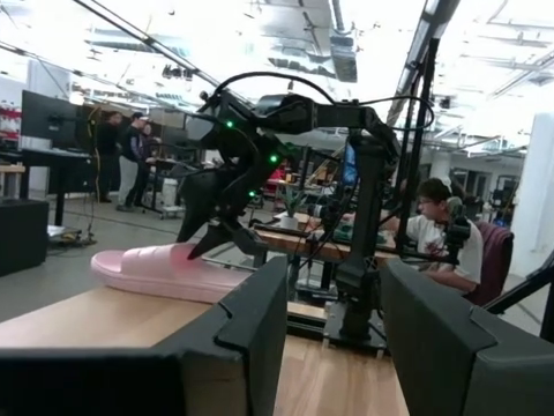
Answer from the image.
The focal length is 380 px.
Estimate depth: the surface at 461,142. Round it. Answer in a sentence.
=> Relative to the camera, the surface at 461,142 sits at a depth of 487 cm.
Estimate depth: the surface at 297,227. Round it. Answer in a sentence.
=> Relative to the camera, the surface at 297,227 sits at a depth of 206 cm.
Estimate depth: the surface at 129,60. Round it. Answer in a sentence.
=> Relative to the camera, the surface at 129,60 sits at a depth of 515 cm.
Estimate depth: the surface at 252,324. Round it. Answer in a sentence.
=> Relative to the camera, the surface at 252,324 sits at a depth of 7 cm.
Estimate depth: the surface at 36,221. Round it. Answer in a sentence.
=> Relative to the camera, the surface at 36,221 sits at a depth of 322 cm.
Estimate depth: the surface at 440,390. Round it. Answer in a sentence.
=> Relative to the camera, the surface at 440,390 sits at a depth of 7 cm.
